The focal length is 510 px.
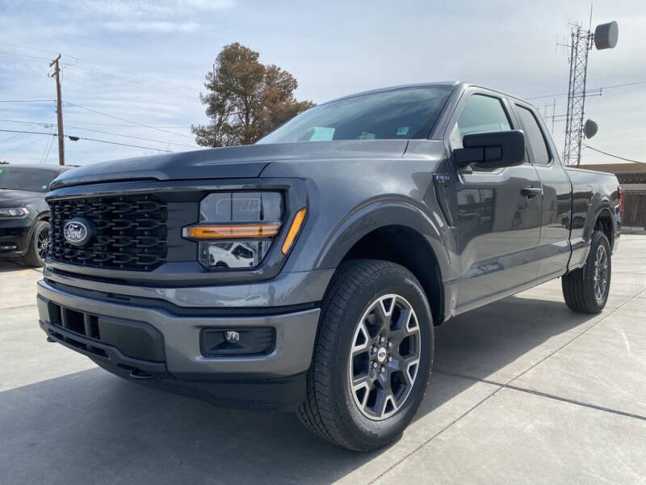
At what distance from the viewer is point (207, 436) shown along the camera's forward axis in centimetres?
254

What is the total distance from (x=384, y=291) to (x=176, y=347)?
0.92m

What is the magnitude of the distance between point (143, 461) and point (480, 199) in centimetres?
224

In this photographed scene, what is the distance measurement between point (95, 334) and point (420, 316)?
4.86ft

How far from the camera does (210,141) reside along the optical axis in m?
30.9

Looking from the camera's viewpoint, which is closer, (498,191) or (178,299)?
(178,299)

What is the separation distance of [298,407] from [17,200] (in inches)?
293

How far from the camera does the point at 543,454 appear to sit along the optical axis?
229 centimetres

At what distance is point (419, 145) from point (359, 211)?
0.75 metres

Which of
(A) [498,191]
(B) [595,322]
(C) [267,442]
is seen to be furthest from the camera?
(B) [595,322]

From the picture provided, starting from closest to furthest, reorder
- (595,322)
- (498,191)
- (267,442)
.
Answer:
(267,442) < (498,191) < (595,322)

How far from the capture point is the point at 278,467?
222cm

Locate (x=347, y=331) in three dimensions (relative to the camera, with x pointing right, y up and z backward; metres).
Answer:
(0.10, -0.36, -2.07)

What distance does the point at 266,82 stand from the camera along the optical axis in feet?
110

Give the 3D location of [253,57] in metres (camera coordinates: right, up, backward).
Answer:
(-4.56, 12.04, -33.53)

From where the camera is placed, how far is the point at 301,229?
1955 millimetres

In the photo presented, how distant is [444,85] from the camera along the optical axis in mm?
3275

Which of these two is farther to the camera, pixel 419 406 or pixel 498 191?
pixel 498 191

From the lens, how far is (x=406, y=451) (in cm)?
235

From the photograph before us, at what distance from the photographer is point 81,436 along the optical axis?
2.53 meters

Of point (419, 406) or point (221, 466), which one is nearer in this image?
point (221, 466)

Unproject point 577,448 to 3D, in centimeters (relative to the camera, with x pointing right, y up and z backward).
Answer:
(117, -94, -235)

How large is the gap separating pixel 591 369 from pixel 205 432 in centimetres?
251
